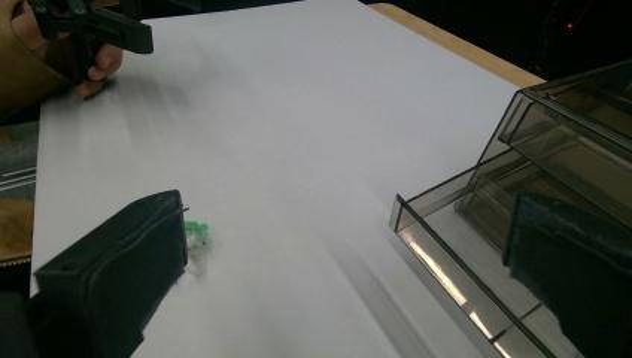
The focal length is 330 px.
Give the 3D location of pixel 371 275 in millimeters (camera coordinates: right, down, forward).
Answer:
(36, 62, 208)

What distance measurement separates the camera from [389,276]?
8.20 inches

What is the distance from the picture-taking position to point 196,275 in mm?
203

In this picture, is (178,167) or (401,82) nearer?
(178,167)

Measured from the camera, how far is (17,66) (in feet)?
0.980

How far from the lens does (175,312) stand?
0.186m

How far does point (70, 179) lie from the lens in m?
0.256

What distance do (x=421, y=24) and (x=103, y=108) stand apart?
0.488 meters

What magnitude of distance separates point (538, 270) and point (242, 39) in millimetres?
474

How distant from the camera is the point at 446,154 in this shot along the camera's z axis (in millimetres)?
299

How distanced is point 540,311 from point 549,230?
0.529ft

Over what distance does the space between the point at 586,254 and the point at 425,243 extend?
10.5 centimetres

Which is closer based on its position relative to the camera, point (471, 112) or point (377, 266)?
point (377, 266)

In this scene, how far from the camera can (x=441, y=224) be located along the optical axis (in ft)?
0.788

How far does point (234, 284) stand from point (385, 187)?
0.138 metres

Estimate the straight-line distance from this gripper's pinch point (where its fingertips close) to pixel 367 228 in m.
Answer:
0.129

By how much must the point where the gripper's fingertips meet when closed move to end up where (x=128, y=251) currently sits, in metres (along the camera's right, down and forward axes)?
(-0.045, 0.008, -0.049)

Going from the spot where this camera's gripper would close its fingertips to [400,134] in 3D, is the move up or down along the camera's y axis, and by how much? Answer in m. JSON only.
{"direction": "up", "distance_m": 0.049}

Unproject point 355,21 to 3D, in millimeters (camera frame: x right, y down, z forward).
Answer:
(67, -262, 537)

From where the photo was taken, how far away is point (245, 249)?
0.716 feet

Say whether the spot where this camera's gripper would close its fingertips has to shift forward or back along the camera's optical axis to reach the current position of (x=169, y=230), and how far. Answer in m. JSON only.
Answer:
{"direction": "back", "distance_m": 0.037}

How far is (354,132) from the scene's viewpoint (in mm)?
318

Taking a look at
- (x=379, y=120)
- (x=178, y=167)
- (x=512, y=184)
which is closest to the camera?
(x=512, y=184)

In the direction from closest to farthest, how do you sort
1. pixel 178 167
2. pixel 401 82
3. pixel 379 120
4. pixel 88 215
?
1. pixel 88 215
2. pixel 178 167
3. pixel 379 120
4. pixel 401 82

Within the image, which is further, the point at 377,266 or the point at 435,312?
the point at 377,266

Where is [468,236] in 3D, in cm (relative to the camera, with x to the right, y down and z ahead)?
(11.1, 4.2, 23.3)

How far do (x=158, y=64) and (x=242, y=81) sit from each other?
0.373 feet
